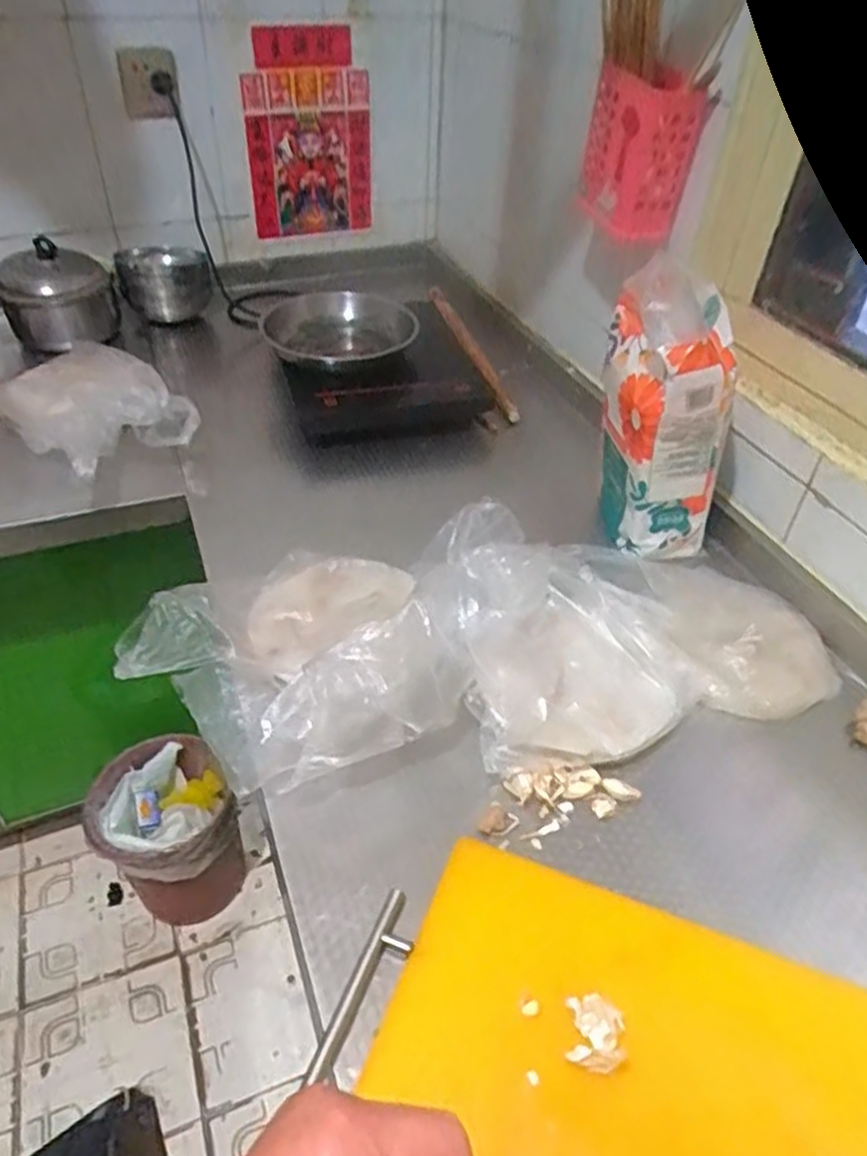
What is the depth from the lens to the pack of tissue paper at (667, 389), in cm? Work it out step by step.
Opposite edges: (667, 253), (657, 558)
Real span across the line of sight ≈ 32.7 cm
Span in pixels = sqrt((667 - 657)^2 + (558 - 253)^2) = 305 px
Focal length ≈ 760 px
Distance = focal length * real span / span in pixels = 760 * 32.7 / 305 = 81.5 cm
